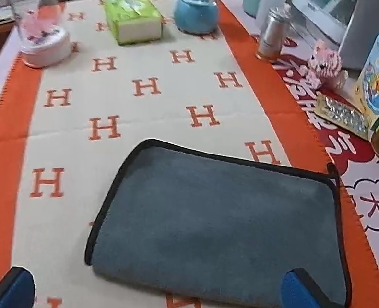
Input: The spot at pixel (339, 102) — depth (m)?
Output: about 0.522 m
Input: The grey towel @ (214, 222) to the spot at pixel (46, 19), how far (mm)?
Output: about 480 mm
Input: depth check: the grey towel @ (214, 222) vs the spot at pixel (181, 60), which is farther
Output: the spot at pixel (181, 60)
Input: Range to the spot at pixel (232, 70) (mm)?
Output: about 551 mm
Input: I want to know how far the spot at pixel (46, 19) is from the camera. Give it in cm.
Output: about 48.2 cm
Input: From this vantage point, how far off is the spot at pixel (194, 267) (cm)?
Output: about 28.1 cm
